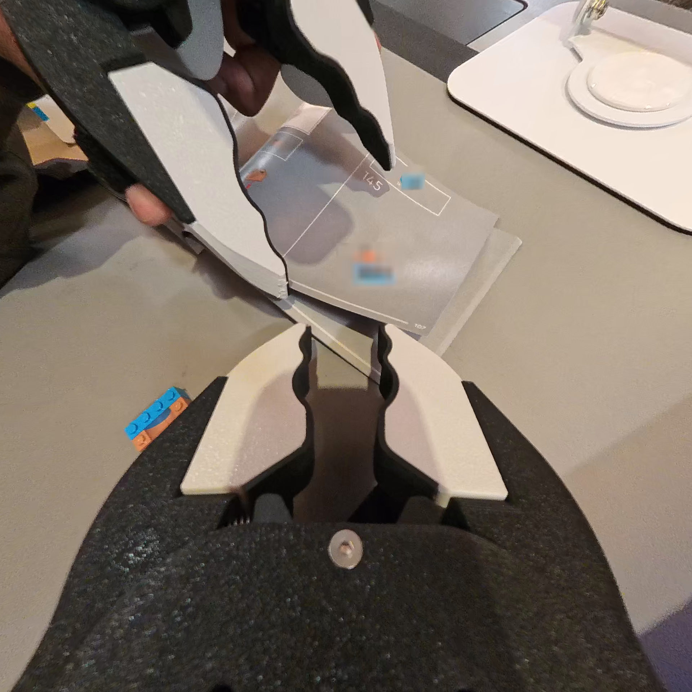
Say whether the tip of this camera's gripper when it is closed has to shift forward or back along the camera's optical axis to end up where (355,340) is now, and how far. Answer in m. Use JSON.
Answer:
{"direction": "forward", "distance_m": 0.023}

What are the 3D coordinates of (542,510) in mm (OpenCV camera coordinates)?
(41, 34, 60)

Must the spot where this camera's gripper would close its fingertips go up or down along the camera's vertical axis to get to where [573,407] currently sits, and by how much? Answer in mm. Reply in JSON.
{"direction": "down", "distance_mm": 39}

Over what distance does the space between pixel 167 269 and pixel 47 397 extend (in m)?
0.11

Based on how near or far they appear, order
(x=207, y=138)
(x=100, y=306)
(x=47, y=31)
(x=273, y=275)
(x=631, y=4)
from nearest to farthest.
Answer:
(x=47, y=31) < (x=207, y=138) < (x=273, y=275) < (x=100, y=306) < (x=631, y=4)

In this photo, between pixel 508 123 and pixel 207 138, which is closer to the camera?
pixel 207 138

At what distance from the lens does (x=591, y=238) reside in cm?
17.7

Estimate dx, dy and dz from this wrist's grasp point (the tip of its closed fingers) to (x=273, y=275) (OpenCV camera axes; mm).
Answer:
(-34, -24, -10)

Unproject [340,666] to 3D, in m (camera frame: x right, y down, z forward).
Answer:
(-0.001, 0.042, 0.038)

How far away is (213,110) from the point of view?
96mm

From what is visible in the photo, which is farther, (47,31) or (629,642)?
(47,31)

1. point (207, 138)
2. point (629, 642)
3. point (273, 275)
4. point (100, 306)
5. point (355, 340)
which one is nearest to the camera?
point (629, 642)

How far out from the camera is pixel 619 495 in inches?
5.12

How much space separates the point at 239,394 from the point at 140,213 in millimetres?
83

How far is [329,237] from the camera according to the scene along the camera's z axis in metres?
0.18

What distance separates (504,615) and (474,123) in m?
0.29

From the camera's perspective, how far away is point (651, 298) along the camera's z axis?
16.0 cm

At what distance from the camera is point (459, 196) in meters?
0.19

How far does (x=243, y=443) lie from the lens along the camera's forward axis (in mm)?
72

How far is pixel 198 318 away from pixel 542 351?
8.12 inches

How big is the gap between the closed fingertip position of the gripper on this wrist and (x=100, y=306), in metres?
0.18

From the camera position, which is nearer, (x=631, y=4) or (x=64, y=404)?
(x=64, y=404)

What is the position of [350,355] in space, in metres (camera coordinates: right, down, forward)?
(0.002, 0.005, 0.166)

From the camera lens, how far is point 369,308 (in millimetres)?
157

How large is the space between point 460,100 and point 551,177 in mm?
99

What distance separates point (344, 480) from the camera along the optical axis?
14.5cm

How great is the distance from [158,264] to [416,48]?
297mm
